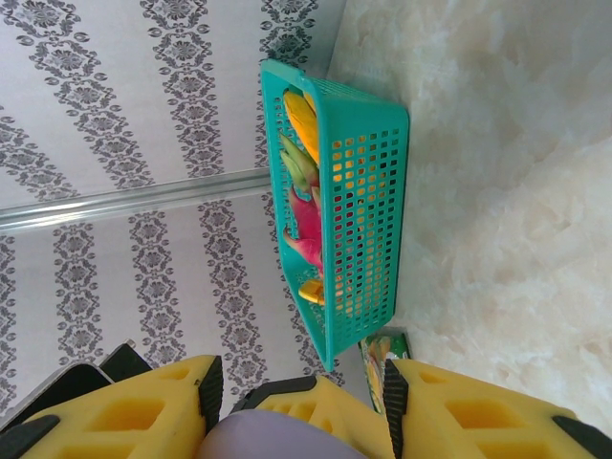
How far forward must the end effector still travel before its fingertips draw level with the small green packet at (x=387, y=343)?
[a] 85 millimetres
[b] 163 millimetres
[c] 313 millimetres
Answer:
c
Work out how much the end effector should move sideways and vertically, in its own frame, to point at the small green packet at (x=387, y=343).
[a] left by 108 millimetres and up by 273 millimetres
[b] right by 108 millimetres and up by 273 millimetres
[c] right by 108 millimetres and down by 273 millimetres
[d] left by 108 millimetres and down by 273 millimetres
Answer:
c
